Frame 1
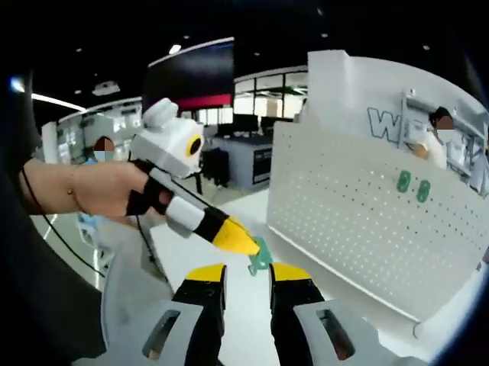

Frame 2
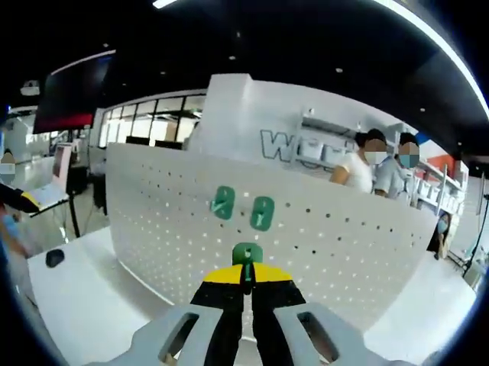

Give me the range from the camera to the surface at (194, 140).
About 253.7 cm
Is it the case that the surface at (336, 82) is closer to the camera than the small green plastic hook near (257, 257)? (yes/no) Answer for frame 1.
No
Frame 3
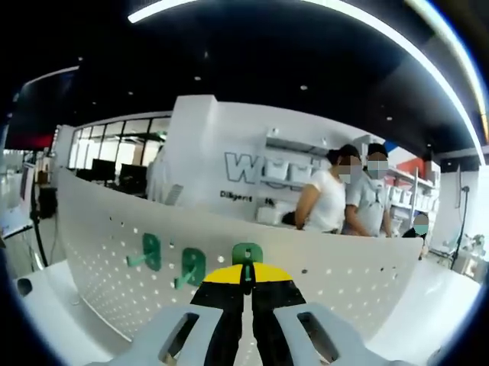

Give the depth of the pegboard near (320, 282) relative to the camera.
About 12.8 cm
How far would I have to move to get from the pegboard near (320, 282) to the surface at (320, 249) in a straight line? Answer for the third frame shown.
About 3.9 cm
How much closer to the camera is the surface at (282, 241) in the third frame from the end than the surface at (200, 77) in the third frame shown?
145.8 cm
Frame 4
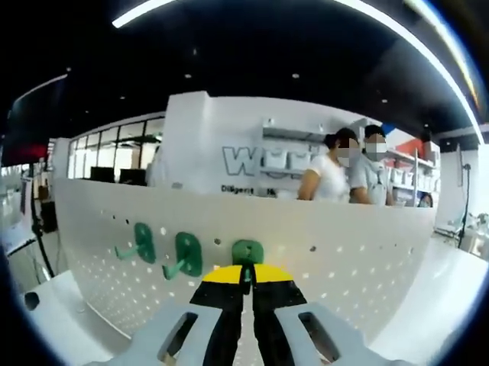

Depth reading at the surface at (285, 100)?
About 248.1 cm
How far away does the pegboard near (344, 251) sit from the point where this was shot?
About 11.5 cm
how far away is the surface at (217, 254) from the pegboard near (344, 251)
About 10.9 cm
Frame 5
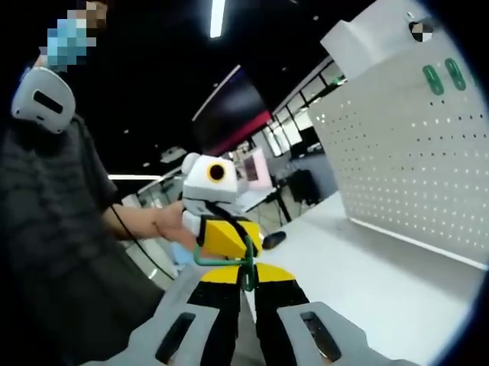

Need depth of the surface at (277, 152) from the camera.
About 576.2 cm
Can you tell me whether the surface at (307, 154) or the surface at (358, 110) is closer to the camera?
The surface at (358, 110)
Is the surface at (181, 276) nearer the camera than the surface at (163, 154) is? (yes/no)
Yes
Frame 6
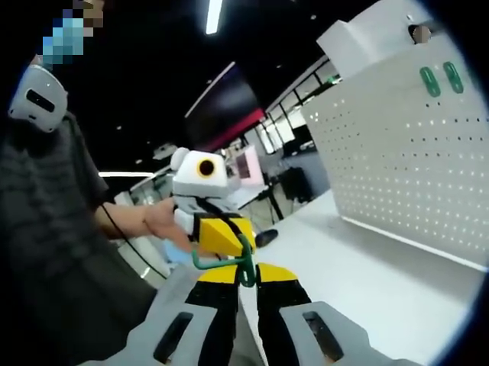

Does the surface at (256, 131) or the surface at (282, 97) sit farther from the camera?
The surface at (256, 131)
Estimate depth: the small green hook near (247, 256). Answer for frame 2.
About 12.3 cm
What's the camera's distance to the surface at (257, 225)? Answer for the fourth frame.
About 12.0 cm
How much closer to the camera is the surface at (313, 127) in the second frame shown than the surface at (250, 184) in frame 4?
42.2 cm
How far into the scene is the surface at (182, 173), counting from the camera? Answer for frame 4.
About 249.4 cm
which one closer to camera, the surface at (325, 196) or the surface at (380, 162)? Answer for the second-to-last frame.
The surface at (380, 162)
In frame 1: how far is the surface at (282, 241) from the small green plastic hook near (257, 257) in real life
About 38.9 cm
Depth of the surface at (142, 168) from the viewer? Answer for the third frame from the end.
About 300.9 cm
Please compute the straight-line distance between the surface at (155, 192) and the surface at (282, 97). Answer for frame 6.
About 525.3 cm
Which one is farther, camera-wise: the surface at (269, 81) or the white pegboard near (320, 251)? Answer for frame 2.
The surface at (269, 81)
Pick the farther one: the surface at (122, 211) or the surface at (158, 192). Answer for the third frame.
The surface at (158, 192)
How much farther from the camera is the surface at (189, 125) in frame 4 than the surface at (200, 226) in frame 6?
225.5 cm
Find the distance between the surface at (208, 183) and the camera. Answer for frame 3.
About 271.1 cm
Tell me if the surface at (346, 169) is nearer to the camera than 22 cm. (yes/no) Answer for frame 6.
No
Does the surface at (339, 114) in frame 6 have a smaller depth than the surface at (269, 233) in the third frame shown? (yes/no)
No
